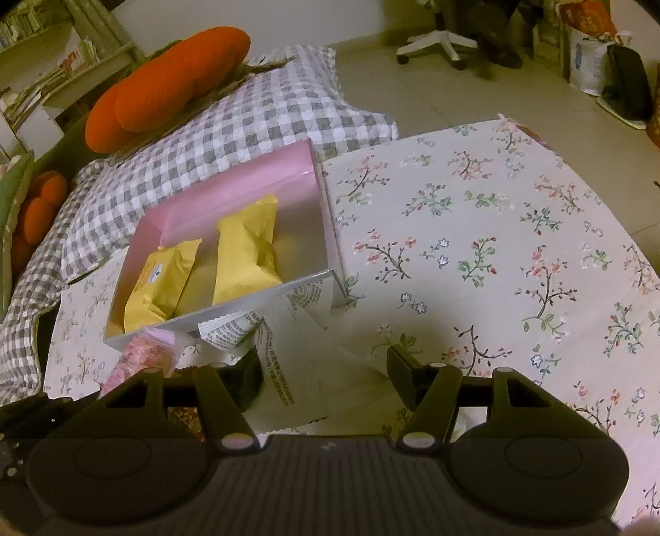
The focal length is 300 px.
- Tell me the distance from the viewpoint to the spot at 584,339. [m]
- about 0.164m
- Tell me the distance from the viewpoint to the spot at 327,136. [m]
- about 0.351m
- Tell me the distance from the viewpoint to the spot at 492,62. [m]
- about 1.134m
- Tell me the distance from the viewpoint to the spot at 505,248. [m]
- about 0.228m
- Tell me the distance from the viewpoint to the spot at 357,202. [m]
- about 0.305m
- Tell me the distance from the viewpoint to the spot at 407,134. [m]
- about 0.929m
